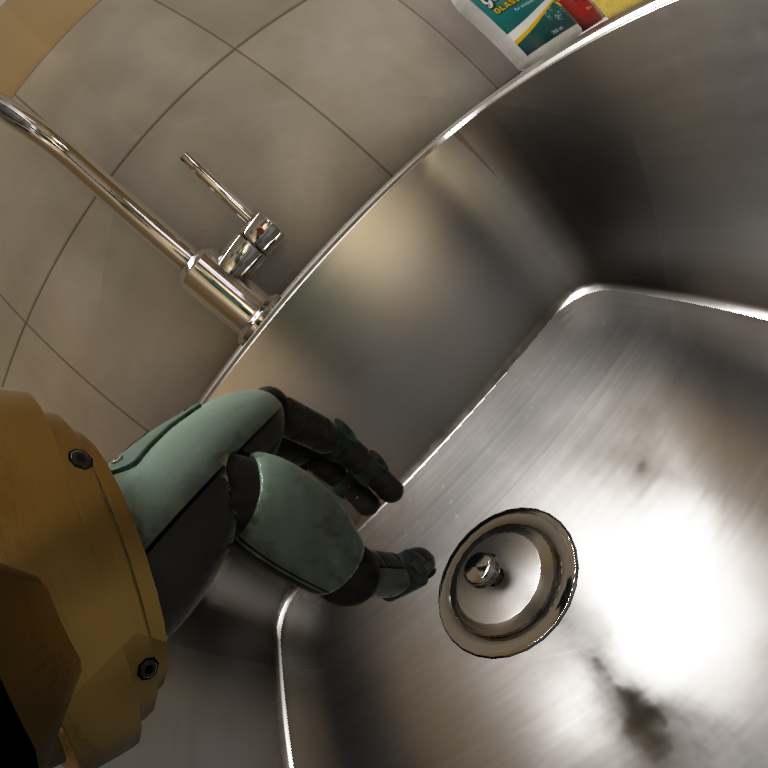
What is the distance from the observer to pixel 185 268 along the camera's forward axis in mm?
258

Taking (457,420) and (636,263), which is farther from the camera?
(457,420)

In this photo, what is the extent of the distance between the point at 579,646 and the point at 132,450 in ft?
0.604

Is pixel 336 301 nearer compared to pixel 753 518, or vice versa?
pixel 753 518

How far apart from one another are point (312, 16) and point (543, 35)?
25.8 cm

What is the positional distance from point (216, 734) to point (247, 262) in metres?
0.364

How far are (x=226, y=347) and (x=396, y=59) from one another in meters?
0.387

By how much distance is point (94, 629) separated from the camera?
0.024 metres

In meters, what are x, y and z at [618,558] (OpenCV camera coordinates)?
(0.111, 0.083, 0.136)

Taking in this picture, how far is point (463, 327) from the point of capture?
0.287m

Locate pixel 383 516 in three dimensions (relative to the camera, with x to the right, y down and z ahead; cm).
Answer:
(0.0, 11.3, 29.9)

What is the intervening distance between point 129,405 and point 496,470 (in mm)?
390

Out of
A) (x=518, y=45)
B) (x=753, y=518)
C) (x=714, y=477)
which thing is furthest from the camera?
(x=518, y=45)

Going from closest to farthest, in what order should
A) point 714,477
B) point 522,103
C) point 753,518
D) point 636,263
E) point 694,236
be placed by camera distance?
point 753,518 → point 714,477 → point 694,236 → point 522,103 → point 636,263

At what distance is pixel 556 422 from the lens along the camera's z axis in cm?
22.3

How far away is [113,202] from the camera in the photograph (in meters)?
0.227

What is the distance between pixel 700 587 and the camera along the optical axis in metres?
0.095

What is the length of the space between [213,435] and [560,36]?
0.446m

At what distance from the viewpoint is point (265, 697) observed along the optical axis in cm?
21.2

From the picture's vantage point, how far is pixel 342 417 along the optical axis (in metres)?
0.286

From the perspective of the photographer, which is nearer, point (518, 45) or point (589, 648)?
point (589, 648)

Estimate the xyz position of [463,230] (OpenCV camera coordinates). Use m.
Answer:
(0.062, -0.120, 0.267)

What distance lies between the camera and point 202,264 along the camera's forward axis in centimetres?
25.9
